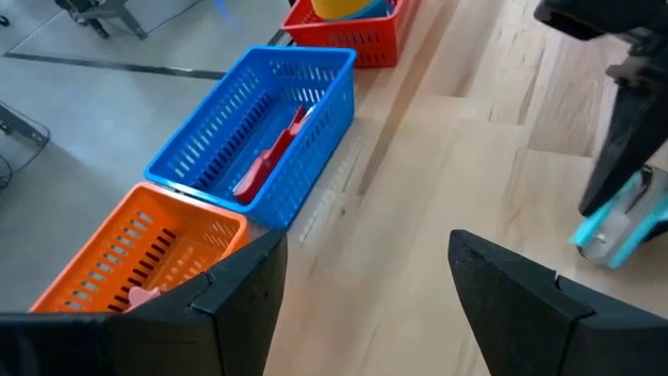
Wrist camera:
Would you say the point at x=35, y=153 is behind the point at x=36, y=61, depth-wise, from the camera's view? -> no
Taking depth into account, what's the distance between the point at x=36, y=61 and the point at x=35, y=153, in m? -> 1.67 m
Estimate depth: the point at x=116, y=109. In m, please. -> 2.35 m
Along the viewing direction, how far away is the point at x=638, y=271, in m? -> 0.17 m
Nearer to camera: the point at x=262, y=295, or the point at x=348, y=214? -> the point at x=262, y=295
